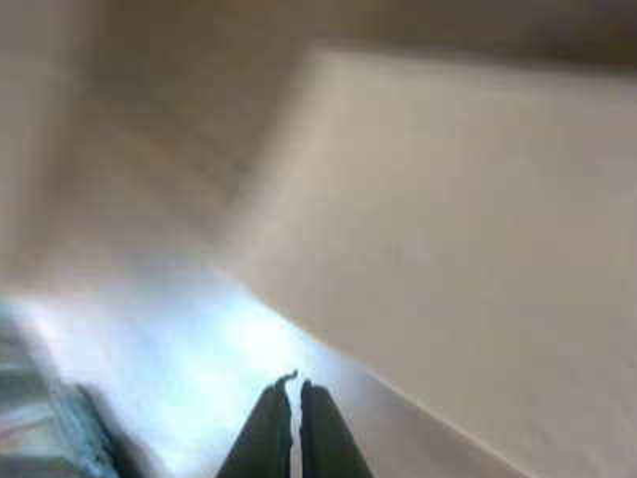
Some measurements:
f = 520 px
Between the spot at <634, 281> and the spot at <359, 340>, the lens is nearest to the spot at <634, 281>.
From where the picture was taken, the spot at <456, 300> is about twenty-two centimetres away.
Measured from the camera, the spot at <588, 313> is eighteen centimetres away.
